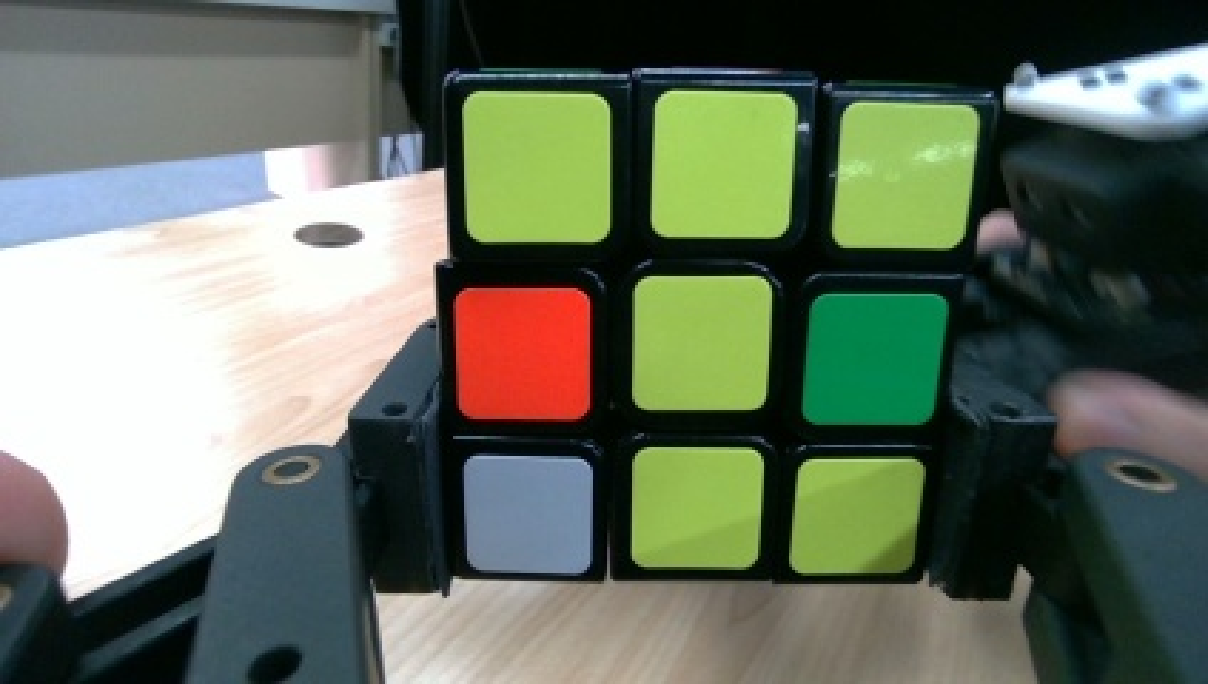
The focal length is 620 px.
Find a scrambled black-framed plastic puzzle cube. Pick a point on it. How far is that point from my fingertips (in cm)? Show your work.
Where the fingertips would meet: at (658, 352), depth ~ 11.2 cm
Scrambled black-framed plastic puzzle cube: at (707, 263), depth ~ 7.3 cm
Ahead = object depth - fingertip depth = 7.3 - 11.2 = -3.9 cm
Right of the fingertips ~ 0.2 cm
Down from the fingertips ~ -1.1 cm
Straight-line distance = sqrt(ahead**2 + right**2 + down**2) = sqrt((-3.9)**2 + 0.2**2 + (-1.1)**2) = 4.1 cm
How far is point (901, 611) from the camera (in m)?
0.250
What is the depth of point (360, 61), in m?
1.680
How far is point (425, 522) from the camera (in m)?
0.075
